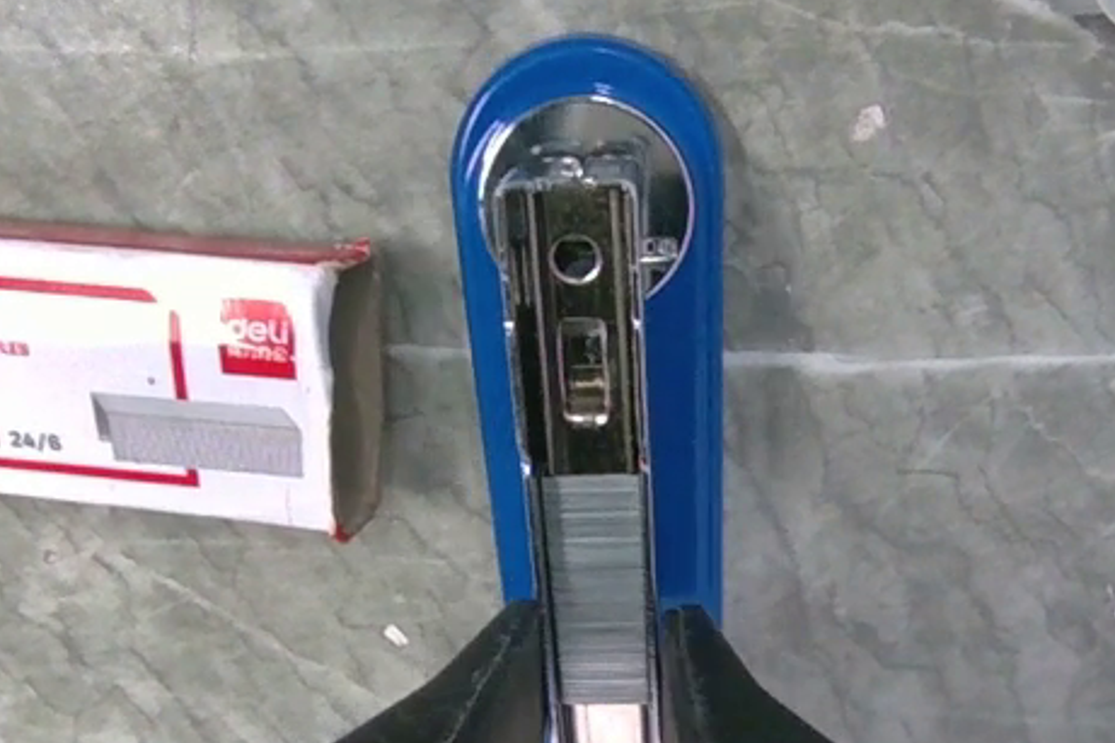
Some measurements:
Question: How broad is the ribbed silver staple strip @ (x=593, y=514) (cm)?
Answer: approximately 1.3 cm

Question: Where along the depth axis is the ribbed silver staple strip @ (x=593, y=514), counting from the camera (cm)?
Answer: approximately 13.2 cm

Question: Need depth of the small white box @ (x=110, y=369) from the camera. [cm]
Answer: approximately 13.7 cm

